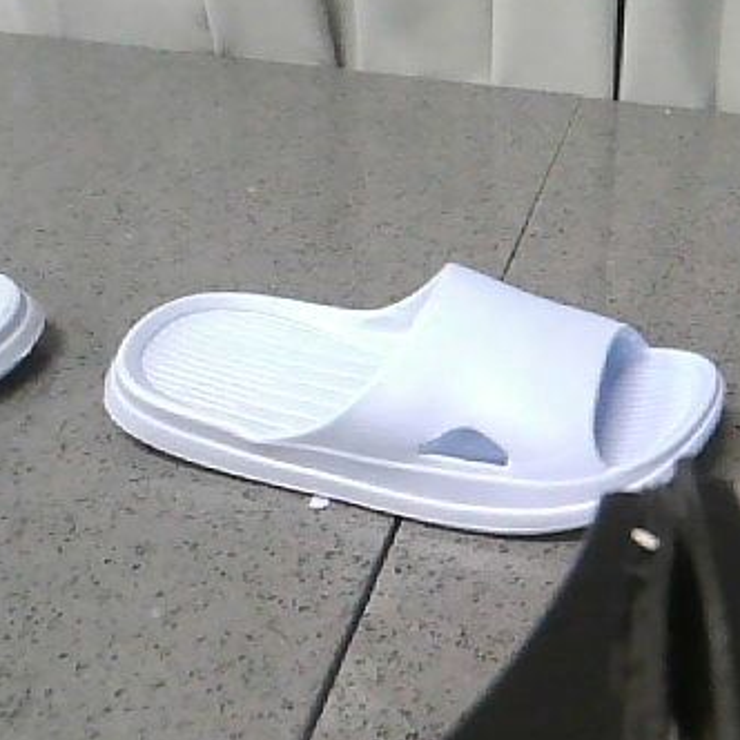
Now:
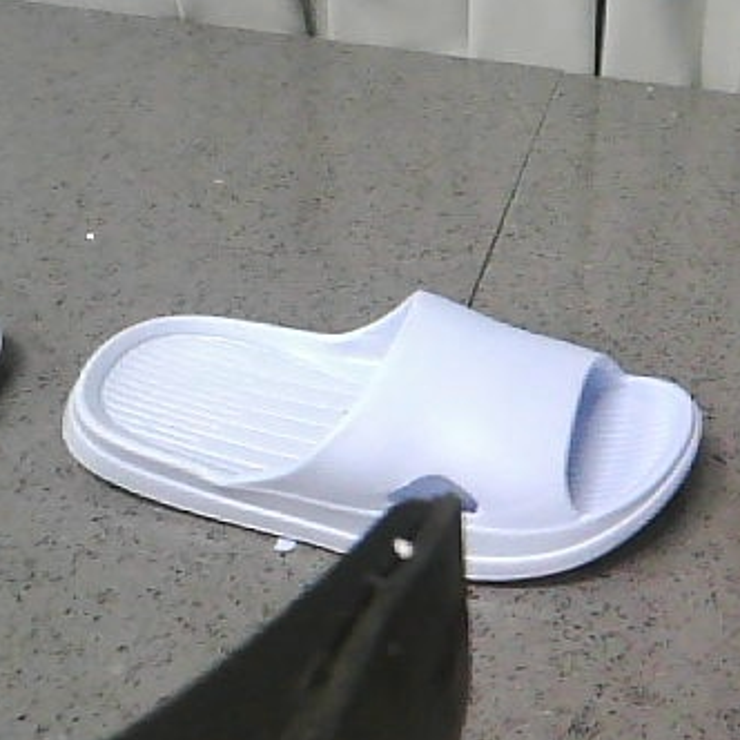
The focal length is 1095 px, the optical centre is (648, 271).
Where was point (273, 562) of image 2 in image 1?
[307, 518]
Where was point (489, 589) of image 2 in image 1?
[518, 543]
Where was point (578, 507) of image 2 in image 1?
[606, 460]
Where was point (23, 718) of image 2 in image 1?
[63, 656]
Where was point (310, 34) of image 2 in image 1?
[340, 66]
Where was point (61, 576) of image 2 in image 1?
[100, 530]
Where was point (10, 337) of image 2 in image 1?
[51, 322]
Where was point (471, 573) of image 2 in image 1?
[501, 527]
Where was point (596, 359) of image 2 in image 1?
[620, 329]
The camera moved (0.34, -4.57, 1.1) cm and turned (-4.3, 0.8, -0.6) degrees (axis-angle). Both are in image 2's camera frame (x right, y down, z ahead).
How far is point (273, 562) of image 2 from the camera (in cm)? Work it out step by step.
Match in image 1: (307, 518)
Lens distortion: small
Without the rotation = (307, 518) rotated by (4.3, -0.8, 0.6) degrees = (293, 430)
Parallax in y = 430 − 562 = -132 px
Pixels from centre = 430 − 271 = 159 px
Depth = (focal length × move down − pixels from centre × move ahead) ÷ parallax = (1095 × (-4.57) − 159 × 1.1) ÷ (-132) = (-5004.15 − 174.9) ÷ (-132) = -5179.05 ÷ (-132) = 39.2 cm
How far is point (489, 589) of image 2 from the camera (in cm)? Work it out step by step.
Match in image 1: (518, 543)
Lens distortion: small
Without the rotation = (518, 543) rotated by (4.3, -0.8, 0.6) degrees = (502, 456)
Parallax in y = 456 − 589 = -133 px
Pixels from centre = 456 − 271 = 185 px
Depth = (focal length × move down − pixels from centre × move ahead) ÷ parallax = (1095 × (-4.57) − 185 × 1.1) ÷ (-133) = (-5004.15 − 203.5) ÷ (-133) = -5207.65 ÷ (-133) = 39.2 cm
